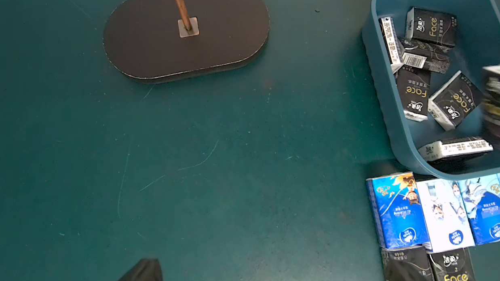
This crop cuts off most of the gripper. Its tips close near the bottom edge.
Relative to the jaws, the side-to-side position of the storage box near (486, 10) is 0.260 m right.
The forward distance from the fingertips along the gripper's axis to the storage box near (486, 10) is 0.291 m.
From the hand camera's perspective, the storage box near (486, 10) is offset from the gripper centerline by 0.054 m up.
